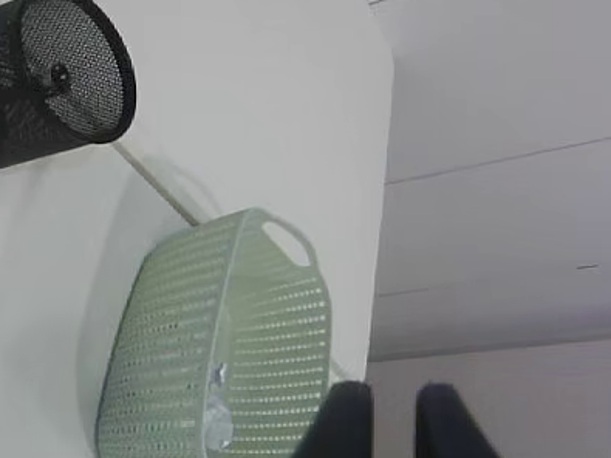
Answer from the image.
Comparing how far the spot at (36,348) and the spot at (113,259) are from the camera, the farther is the spot at (113,259).
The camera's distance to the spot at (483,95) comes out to 128.2 centimeters.
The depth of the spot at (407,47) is 122.7 centimeters.
